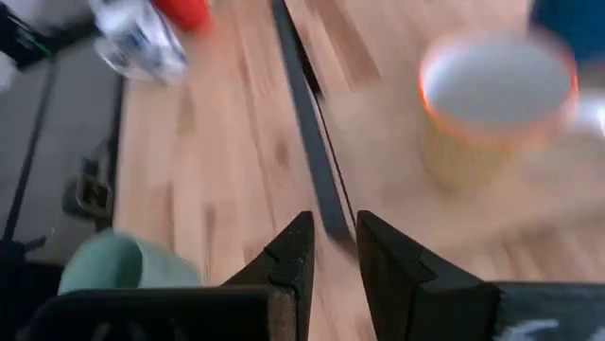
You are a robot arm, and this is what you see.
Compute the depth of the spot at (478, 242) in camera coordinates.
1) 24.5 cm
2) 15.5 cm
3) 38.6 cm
1) 24.5 cm
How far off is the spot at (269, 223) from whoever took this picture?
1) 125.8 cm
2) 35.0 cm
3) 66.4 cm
2) 35.0 cm
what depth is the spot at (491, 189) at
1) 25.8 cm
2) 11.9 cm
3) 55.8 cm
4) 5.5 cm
1) 25.8 cm
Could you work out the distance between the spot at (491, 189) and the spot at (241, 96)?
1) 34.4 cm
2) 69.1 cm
1) 34.4 cm
